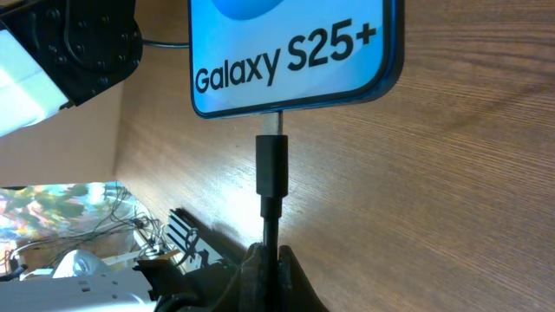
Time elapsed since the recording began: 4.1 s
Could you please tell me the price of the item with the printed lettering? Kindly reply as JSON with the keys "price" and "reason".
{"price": null, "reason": "The price can't be told from the photo."}
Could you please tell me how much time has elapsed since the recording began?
4.1 s
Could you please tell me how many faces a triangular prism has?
A triangular prism has five faces.
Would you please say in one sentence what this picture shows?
It shows a black gripper tool reaching to a blue-edged item printed with "Galaxy S25+" over a brown wood-grain surface.
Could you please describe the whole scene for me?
A black gripper tool extends up from the bottom of the view towards a blue-edged item with printed lettering, above a brown wood-grain surface. White and black mechanical parts show on the left. Tangled cables and a bright, colourful area can be seen in the lower left.
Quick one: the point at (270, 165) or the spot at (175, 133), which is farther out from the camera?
the spot at (175, 133)
